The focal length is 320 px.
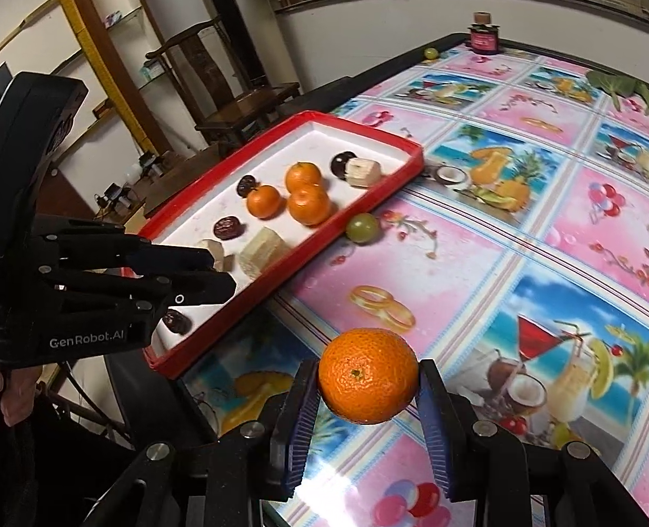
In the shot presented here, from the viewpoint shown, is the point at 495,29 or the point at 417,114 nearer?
the point at 417,114

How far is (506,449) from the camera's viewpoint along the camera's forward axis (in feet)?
0.195

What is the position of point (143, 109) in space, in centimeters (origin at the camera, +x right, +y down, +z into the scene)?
(-112.6, -93.9, 158.9)

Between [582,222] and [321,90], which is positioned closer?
[582,222]

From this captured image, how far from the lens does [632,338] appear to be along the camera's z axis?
0.452 feet

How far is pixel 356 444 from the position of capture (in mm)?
167

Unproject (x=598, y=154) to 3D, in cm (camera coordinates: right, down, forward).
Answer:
(28.9, -12.7, 24.3)

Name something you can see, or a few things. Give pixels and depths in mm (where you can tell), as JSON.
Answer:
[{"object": "small green fruit", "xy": [429, 53], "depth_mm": 498}, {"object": "jar", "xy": [483, 37], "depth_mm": 453}, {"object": "tray", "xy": [410, 158]}]

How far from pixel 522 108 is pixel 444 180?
0.197m

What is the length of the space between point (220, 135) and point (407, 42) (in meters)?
1.030

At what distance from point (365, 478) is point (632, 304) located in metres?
0.219

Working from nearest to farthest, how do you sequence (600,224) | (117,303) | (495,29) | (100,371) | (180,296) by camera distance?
(117,303) → (180,296) → (600,224) → (495,29) → (100,371)

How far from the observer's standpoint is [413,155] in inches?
10.57

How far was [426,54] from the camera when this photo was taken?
504 mm

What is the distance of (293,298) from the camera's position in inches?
9.83

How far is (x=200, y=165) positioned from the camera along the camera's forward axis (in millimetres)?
1190

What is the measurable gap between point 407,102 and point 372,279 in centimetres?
30.1

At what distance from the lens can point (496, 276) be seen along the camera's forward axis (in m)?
0.205
